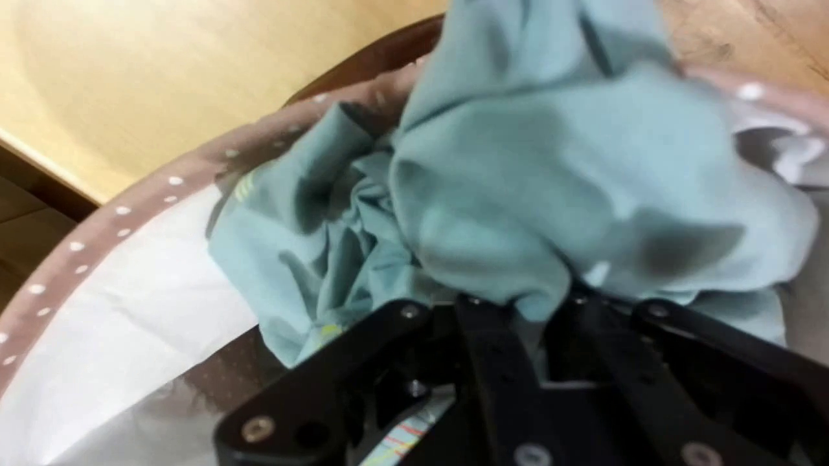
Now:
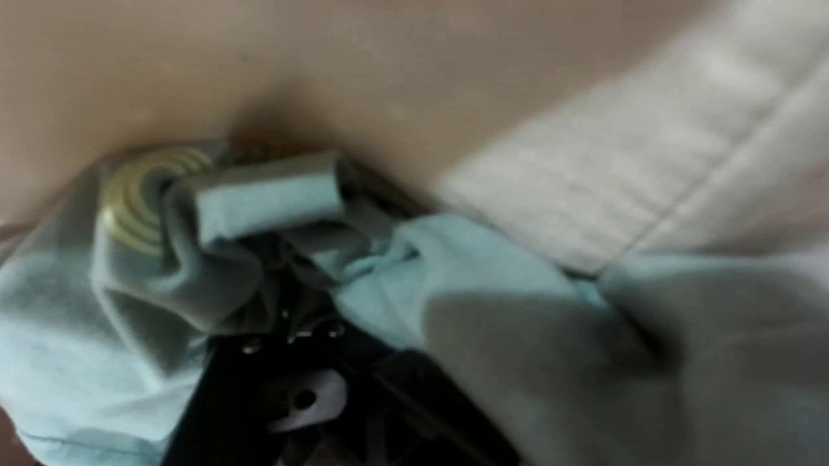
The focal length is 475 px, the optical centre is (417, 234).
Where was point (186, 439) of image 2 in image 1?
on the gripper
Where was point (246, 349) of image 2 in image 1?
on the gripper
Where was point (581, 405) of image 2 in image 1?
on the gripper
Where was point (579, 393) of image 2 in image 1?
on the gripper
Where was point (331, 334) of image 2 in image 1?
on the gripper
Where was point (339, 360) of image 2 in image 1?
on the gripper
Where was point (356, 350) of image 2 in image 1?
on the gripper
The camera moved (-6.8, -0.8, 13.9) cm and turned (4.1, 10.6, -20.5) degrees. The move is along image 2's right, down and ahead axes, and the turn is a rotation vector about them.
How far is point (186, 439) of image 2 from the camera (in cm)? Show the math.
Same point in image 1: it moves with the camera, so can't triangulate
Estimated depth ≈ 8.0 cm
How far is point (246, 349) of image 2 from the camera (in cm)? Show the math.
Same point in image 1: it moves with the camera, so can't triangulate
Estimated depth ≈ 10.4 cm
